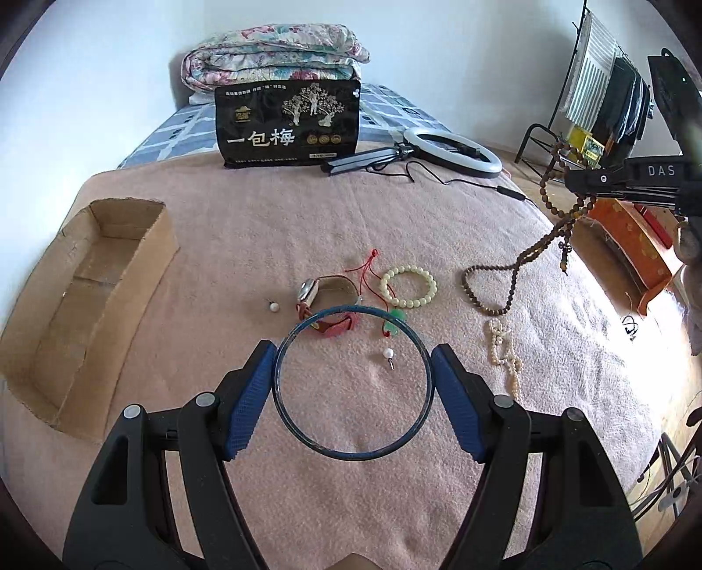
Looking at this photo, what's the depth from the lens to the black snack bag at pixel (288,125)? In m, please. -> Approx. 0.383 meters
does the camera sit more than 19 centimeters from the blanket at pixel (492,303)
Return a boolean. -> True
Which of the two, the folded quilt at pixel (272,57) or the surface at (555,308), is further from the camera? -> The folded quilt at pixel (272,57)
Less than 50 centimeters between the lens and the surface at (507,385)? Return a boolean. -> True
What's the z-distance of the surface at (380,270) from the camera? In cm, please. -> Approx. 29.8 centimeters
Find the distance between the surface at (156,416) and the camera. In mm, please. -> Approx. 63 millimeters
